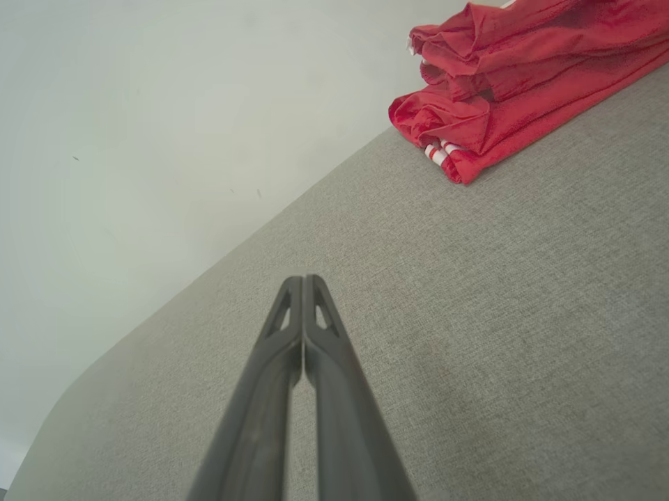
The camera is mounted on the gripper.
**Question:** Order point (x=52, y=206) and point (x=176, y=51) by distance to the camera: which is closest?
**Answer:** point (x=176, y=51)

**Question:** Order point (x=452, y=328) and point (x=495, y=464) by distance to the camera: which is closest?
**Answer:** point (x=495, y=464)

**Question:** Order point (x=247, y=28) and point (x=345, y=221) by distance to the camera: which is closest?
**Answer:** point (x=345, y=221)

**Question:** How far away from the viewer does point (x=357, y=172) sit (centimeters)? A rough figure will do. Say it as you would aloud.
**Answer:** forty centimetres

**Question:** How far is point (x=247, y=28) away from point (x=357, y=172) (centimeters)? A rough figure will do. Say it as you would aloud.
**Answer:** thirty-one centimetres

